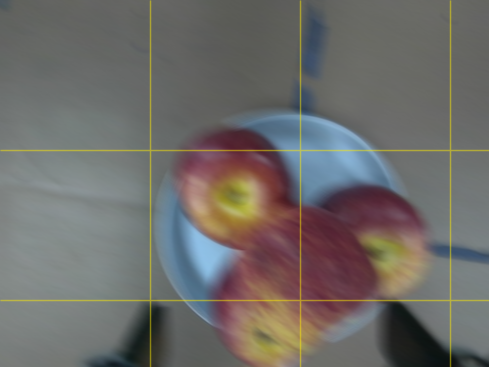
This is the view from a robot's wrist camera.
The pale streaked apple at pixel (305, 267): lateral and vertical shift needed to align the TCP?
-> 15 millimetres right; 19 millimetres up
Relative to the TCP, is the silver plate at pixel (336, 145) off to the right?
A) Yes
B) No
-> A)
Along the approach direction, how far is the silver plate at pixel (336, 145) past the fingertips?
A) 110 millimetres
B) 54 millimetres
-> A)
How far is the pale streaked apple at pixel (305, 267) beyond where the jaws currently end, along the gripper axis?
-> 6 millimetres
